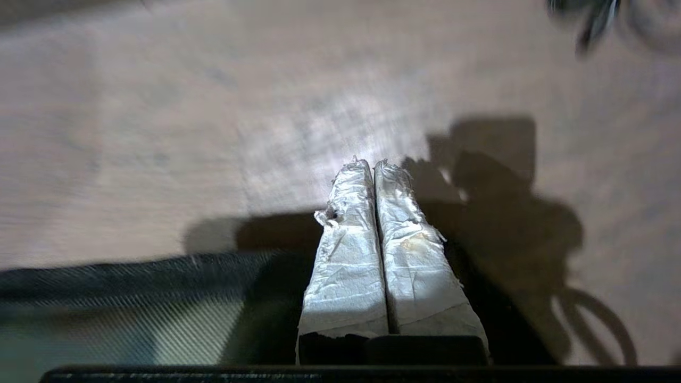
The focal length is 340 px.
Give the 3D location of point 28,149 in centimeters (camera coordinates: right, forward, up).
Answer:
(-26.9, 29.4, 4.0)

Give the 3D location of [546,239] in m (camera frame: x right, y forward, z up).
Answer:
(0.129, 0.214, -0.028)

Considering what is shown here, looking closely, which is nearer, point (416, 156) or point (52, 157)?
point (416, 156)

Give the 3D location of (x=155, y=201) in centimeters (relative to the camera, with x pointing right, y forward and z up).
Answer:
(-14.8, 27.1, -0.5)

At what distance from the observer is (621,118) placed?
201 millimetres

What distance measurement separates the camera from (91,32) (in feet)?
0.890

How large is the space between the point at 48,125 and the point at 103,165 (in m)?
0.063

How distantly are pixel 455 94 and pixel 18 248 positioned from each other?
0.387 m

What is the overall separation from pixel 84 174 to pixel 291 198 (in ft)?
0.599

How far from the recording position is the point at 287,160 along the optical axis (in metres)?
0.246

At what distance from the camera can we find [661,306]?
0.204 m

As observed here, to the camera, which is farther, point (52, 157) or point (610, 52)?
point (52, 157)

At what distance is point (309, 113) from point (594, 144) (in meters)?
0.180

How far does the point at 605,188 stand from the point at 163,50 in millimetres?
318

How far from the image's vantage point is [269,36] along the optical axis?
0.792 feet

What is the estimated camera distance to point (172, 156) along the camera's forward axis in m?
0.265

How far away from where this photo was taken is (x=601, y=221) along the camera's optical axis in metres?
0.207

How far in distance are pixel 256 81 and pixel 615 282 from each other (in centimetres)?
26.8

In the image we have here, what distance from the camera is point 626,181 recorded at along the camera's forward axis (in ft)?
0.664

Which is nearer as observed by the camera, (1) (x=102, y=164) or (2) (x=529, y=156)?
(2) (x=529, y=156)

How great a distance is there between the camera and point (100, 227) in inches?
11.17
